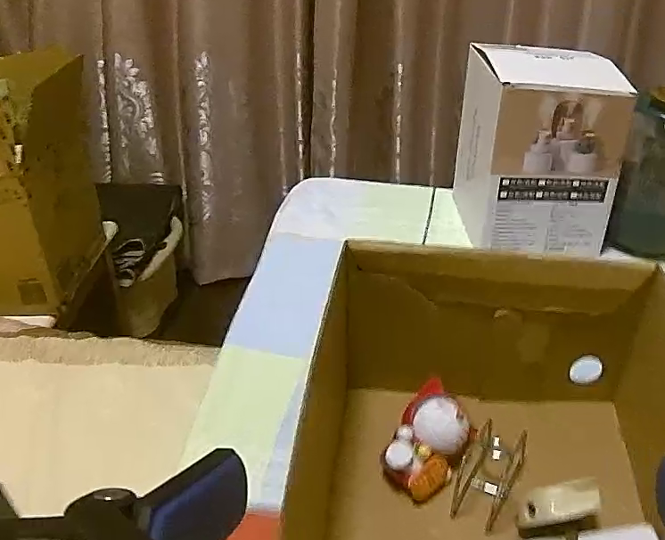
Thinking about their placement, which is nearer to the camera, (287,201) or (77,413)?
(287,201)

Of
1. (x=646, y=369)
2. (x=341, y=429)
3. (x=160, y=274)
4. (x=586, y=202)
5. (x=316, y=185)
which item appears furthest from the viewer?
(x=160, y=274)

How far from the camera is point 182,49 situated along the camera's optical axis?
157.8cm

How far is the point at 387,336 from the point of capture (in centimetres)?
46.4

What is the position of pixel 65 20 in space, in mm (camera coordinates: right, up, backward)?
(-708, 631, -1536)

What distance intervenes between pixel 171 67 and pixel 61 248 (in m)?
0.691

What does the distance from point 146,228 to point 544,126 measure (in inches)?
46.45

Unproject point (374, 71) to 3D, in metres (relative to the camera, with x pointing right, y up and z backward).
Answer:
(0.087, 0.455, -1.485)

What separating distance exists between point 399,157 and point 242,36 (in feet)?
1.589

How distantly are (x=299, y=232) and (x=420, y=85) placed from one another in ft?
3.048

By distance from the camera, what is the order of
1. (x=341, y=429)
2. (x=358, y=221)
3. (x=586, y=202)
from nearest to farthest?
(x=341, y=429), (x=586, y=202), (x=358, y=221)

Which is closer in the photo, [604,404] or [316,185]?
[604,404]

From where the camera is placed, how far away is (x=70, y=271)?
1155 millimetres

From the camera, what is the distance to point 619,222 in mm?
634

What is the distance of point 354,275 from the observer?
438 millimetres

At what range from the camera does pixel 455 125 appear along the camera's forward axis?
155.2cm

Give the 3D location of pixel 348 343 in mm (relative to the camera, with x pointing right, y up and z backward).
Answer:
(11, -52, -474)

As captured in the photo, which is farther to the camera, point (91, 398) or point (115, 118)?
point (115, 118)

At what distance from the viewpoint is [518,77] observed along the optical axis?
1.803ft

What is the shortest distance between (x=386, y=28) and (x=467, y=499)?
124.4 cm

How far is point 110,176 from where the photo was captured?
5.866 feet

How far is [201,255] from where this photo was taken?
6.110 ft

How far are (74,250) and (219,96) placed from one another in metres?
0.626
